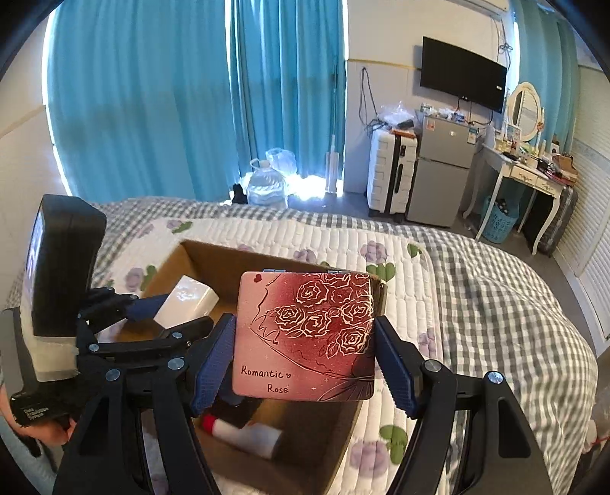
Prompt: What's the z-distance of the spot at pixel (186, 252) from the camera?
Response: 24.7 cm

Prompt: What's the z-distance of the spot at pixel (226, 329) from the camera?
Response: 9.8 cm

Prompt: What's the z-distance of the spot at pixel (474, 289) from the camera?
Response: 27.9 cm

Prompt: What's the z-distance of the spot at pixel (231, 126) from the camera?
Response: 170.9 cm

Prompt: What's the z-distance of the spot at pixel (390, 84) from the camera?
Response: 131.8 cm

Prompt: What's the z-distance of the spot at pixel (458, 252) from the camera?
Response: 33.0 cm

